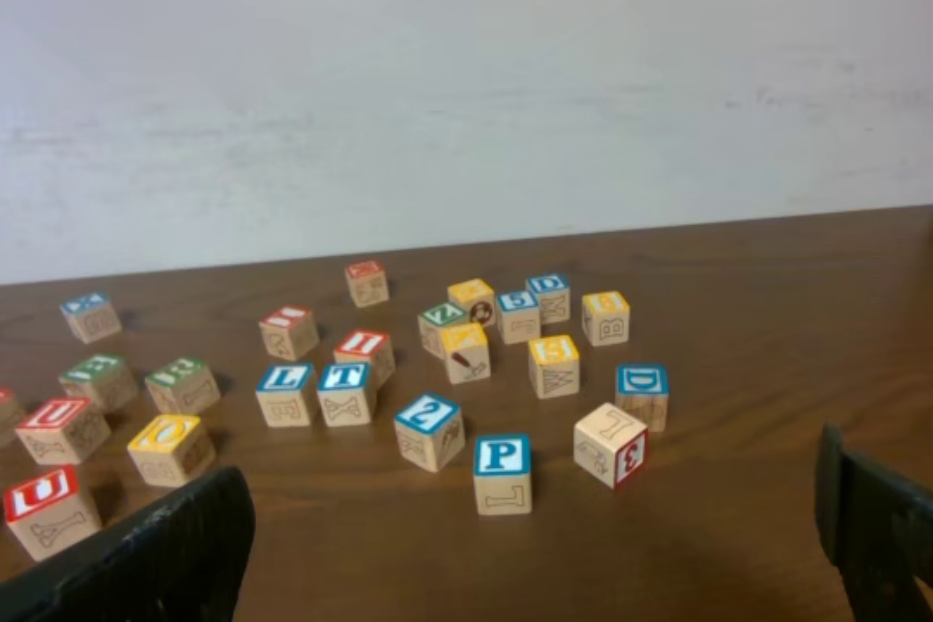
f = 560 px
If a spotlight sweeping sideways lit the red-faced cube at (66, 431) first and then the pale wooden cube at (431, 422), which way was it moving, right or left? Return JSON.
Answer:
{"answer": "right"}
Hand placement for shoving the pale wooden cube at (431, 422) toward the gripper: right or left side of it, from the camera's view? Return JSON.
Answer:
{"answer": "left"}
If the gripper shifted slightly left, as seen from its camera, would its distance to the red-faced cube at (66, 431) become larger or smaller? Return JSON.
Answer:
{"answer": "smaller"}
